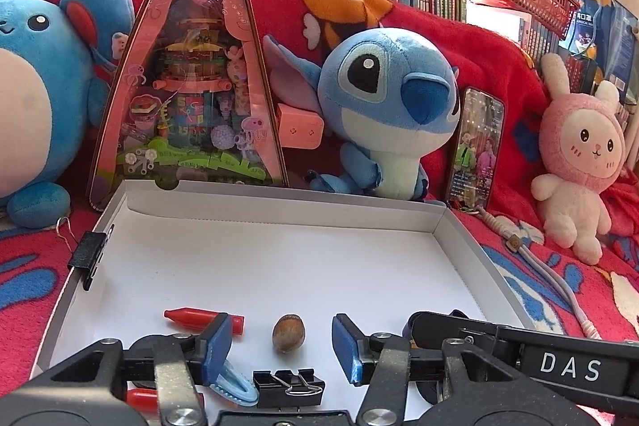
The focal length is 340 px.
Input: How far is the red crayon near <190, 317> located from the nut near <289, 332>? (in centimeters) A rough figure will do.
Output: 6
Input: How wide is the nut near <289, 332> from the gripper's point of view? (in centimeters) A rough figure will do.
Output: 2
